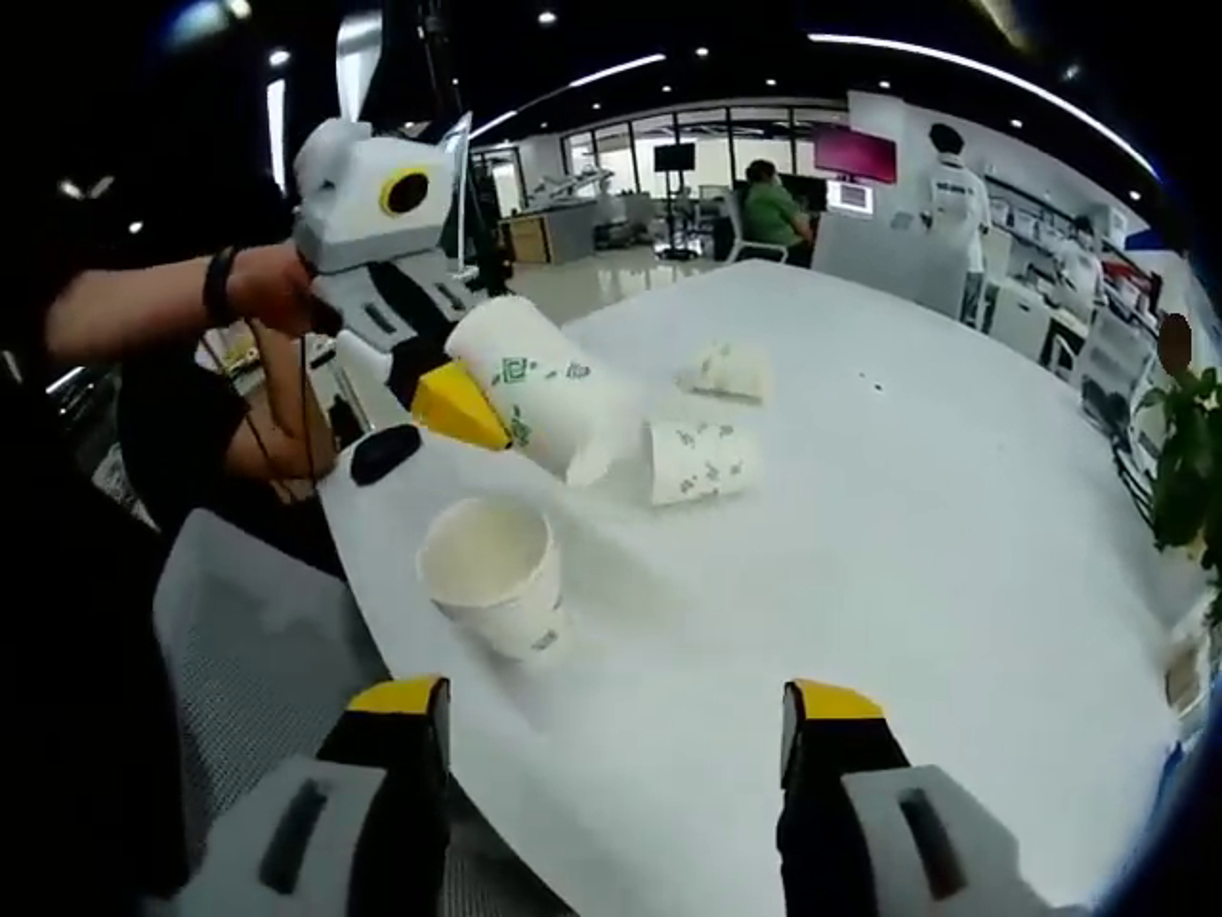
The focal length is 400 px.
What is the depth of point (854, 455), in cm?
35.4
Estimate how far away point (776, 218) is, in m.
1.70
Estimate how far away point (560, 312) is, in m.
2.93
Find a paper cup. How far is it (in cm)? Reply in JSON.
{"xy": [701, 459], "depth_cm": 29.0}
